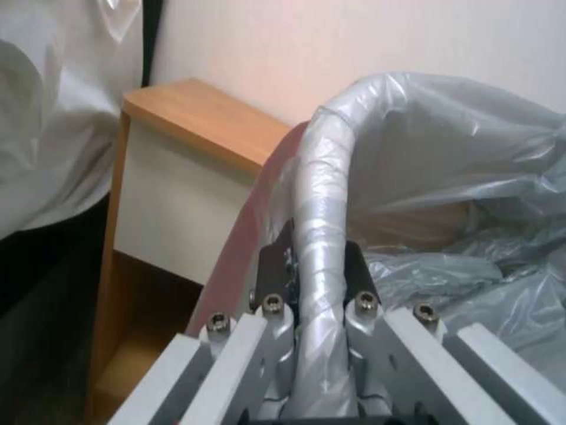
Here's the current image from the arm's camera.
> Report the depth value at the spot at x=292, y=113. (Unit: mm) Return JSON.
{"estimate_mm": 674}
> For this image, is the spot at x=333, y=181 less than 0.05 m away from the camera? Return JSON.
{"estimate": false}
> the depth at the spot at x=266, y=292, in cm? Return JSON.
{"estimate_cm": 11.3}
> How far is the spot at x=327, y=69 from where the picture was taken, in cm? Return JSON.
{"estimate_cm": 64.6}
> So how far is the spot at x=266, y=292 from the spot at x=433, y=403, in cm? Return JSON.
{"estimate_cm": 6.2}
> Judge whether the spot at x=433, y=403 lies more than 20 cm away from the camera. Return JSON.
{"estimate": false}
